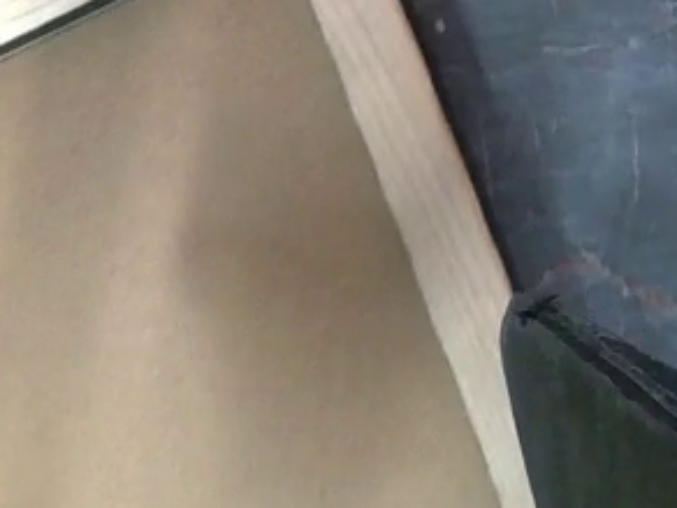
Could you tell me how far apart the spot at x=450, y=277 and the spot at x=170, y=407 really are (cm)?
Best guess: 6.7 cm.
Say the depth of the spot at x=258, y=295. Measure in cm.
Roughly 20.5 cm from the viewpoint.
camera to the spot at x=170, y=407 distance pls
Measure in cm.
21.3 cm, roughly.
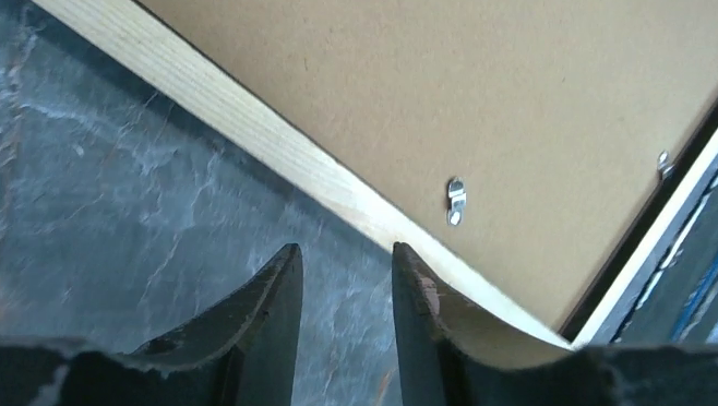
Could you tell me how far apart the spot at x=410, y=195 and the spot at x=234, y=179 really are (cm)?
Best guess: 7.1 cm.
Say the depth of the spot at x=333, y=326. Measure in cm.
Roughly 20.9 cm from the viewpoint.
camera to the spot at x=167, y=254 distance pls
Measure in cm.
16.5 cm, roughly.
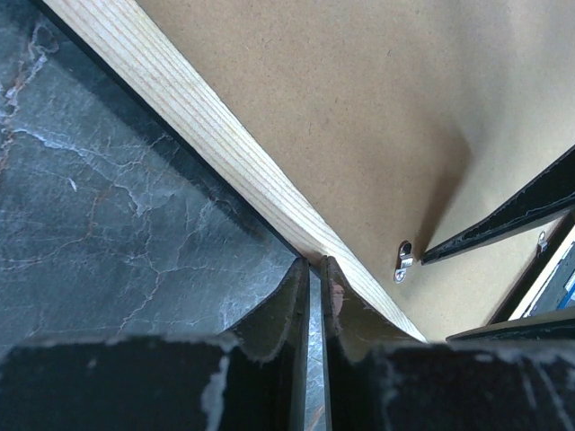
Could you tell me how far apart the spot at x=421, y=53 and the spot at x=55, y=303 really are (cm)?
Best guess: 15.9 cm.
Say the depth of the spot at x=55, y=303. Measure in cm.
Roughly 12.4 cm from the viewpoint.
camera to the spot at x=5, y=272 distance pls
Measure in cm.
11.5 cm, roughly.
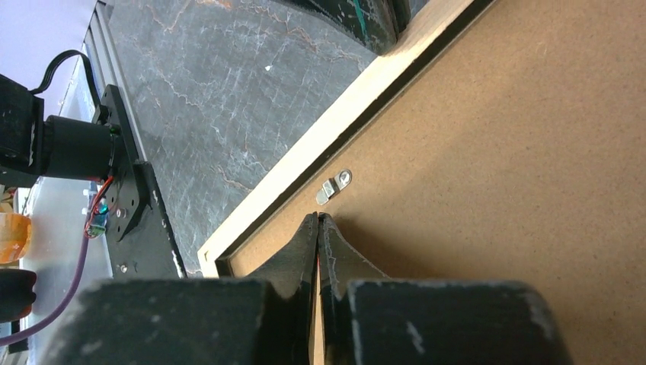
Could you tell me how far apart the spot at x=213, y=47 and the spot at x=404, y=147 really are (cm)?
Best guess: 20.1 cm.
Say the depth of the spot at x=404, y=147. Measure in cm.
Roughly 13.2 cm from the viewpoint.
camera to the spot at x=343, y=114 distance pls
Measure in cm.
14.4 cm, roughly.
